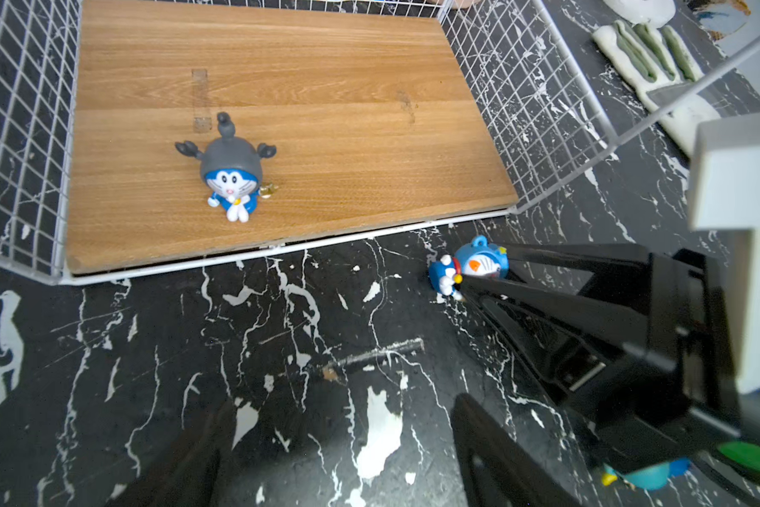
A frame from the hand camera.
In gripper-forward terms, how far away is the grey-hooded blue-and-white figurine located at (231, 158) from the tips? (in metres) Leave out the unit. 0.076
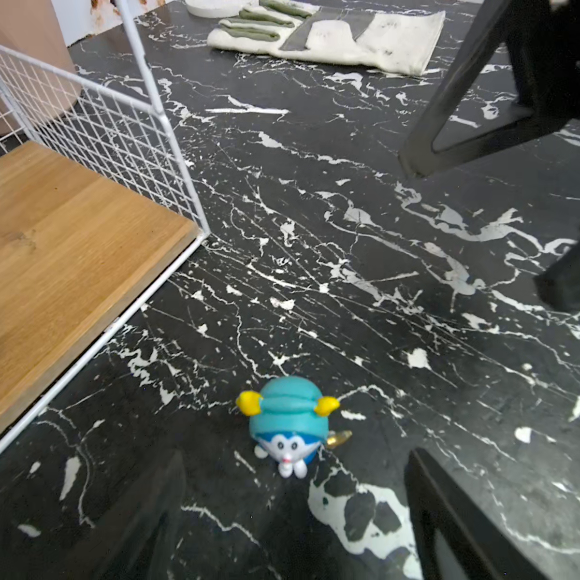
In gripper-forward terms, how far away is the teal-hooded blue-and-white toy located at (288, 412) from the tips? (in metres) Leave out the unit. 0.024
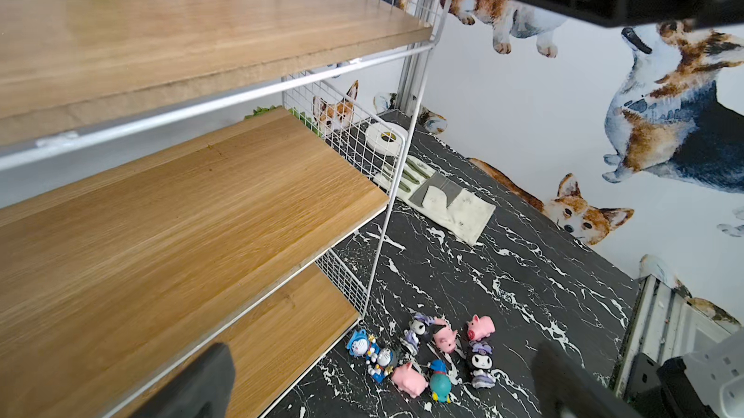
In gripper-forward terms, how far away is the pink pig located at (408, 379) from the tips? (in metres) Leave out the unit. 0.199
